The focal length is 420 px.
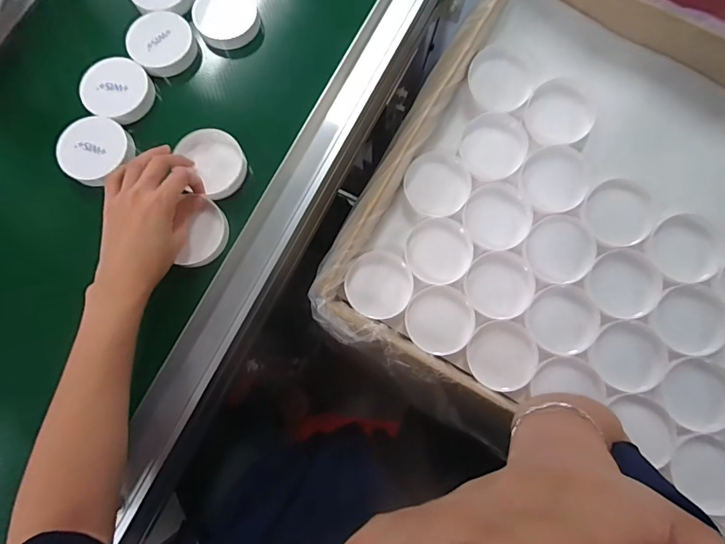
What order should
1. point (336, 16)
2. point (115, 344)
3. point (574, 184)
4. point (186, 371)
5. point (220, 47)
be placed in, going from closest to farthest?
point (115, 344) → point (186, 371) → point (574, 184) → point (220, 47) → point (336, 16)

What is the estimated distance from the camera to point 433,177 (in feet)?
1.646

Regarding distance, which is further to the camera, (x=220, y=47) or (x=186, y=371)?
(x=220, y=47)

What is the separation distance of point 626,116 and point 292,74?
0.482m

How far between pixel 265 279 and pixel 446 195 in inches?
9.09

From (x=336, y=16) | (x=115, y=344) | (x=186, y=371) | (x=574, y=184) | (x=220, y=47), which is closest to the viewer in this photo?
(x=115, y=344)

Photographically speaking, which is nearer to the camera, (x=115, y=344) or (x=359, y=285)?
(x=115, y=344)

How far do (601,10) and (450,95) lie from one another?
191mm

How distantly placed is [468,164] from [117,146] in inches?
15.92

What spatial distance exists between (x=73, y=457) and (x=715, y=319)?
630 mm

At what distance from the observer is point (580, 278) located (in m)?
0.460

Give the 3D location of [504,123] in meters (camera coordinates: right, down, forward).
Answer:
(0.166, -0.173, 0.480)

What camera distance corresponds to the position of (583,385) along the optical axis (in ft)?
1.464

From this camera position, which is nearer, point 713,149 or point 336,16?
point 713,149

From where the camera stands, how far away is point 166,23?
511 millimetres

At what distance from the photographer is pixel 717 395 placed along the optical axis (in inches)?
17.13

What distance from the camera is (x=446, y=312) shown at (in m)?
0.477

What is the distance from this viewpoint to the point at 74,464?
1.111 feet

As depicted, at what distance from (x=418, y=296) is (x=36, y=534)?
1.252 ft

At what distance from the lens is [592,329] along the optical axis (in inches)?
17.94

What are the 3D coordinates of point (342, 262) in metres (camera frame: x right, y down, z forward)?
(-0.021, -0.010, 0.451)

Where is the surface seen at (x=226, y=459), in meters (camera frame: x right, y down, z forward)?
(-0.180, 0.249, 0.560)

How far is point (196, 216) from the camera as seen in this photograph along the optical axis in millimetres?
472
